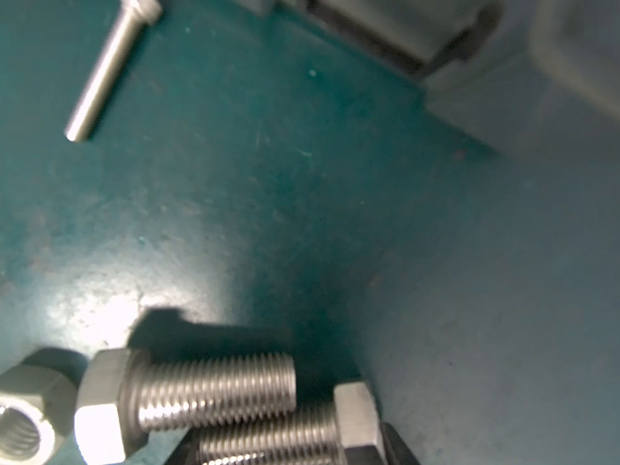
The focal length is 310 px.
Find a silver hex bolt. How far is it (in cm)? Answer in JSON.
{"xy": [331, 434], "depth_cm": 7.5}
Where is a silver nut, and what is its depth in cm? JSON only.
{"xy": [16, 421], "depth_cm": 8.7}
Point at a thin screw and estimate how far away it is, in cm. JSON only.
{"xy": [120, 42], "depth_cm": 6.9}
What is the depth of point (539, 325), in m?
0.090
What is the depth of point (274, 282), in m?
0.085
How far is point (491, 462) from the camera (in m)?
0.101
